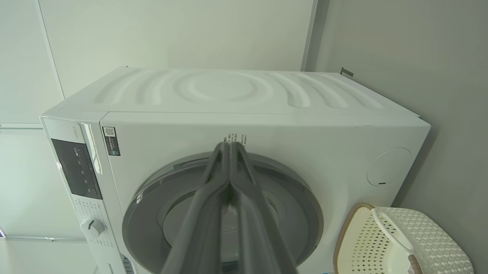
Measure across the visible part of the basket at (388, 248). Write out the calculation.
Physical size ≈ 25.2 cm
Edge pixels: (335, 248), (460, 248)
Size in the image = 460 - 335 = 125 px
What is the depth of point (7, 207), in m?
1.474
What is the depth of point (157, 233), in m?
0.542
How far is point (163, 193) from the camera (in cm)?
45.5
